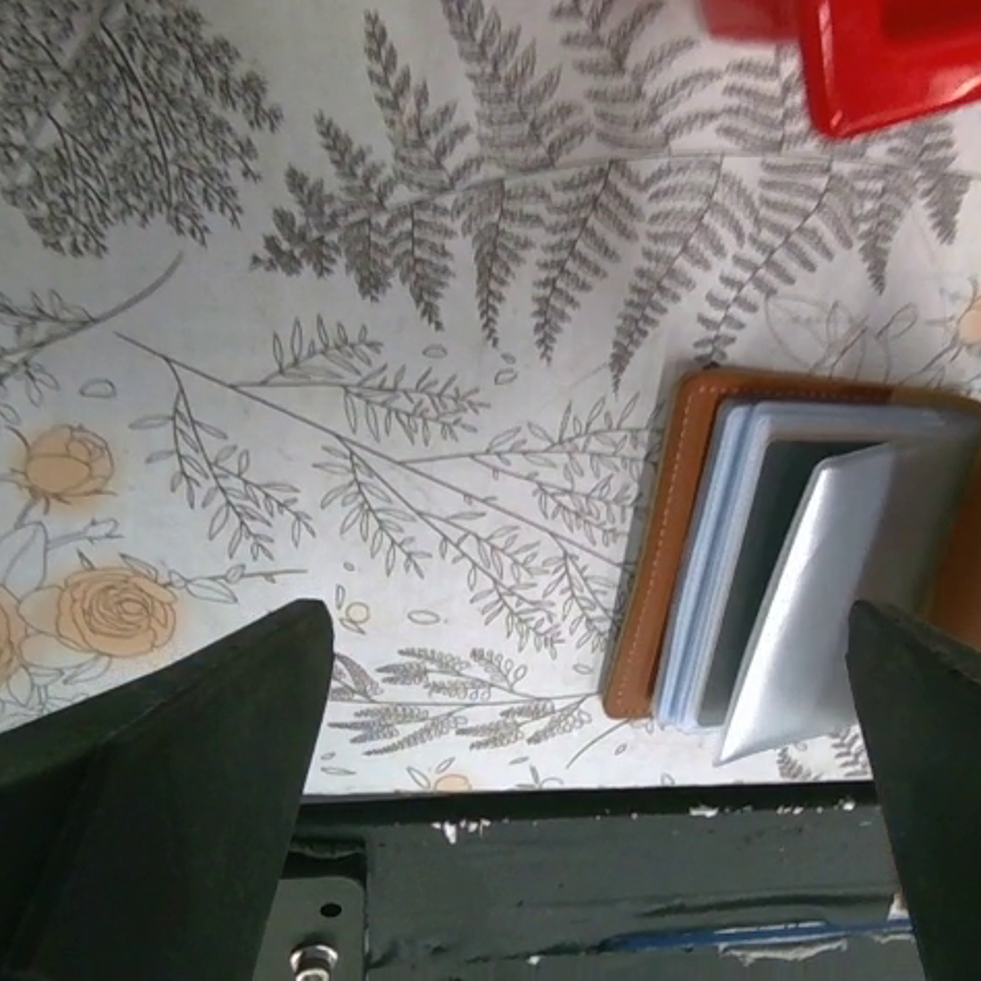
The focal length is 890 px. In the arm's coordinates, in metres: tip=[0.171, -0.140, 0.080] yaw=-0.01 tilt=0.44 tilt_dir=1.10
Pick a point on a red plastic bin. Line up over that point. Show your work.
Red plastic bin: pixel (915, 50)
Going straight down, the gripper lands at: (535, 434)
Error right in the picture ≈ 0.039 m
Error up in the picture ≈ 0.083 m
Picture right, in the arm's axes = (cos(yaw), sin(yaw)) = (cos(-0.01), sin(-0.01)) = (1.000, -0.010)
Picture up, in the arm's axes = (-sin(yaw), cos(yaw)) = (0.010, 1.000)
Move = error right × picture right + error up × picture up = 0.039 × (1.000, -0.010) + 0.083 × (0.010, 1.000) = (0.040, 0.083) m
Target = tip + move = (0.171, -0.140) + (0.040, 0.083) = (0.211, -0.057) m
Distance to move = √(0.040² + 0.083²) = 0.092 m
Lined up already (within 0.02 m)? 0.092 ≥ 0.02, so no
